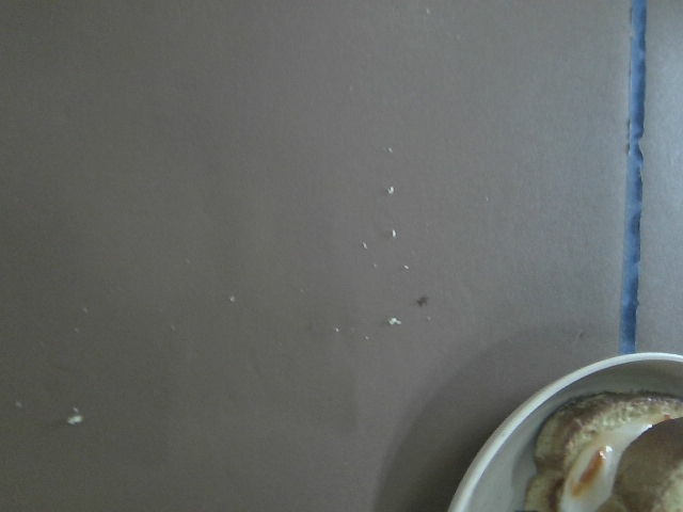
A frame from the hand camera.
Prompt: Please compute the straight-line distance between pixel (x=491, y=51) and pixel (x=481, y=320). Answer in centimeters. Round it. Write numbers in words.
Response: twelve centimetres

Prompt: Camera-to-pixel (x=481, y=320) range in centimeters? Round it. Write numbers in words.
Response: twenty-two centimetres

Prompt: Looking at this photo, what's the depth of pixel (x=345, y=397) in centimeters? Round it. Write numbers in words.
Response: twenty centimetres

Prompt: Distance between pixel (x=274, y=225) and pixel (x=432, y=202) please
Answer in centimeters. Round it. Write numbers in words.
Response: seven centimetres

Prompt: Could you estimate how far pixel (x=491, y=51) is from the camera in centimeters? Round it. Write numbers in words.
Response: twenty-three centimetres

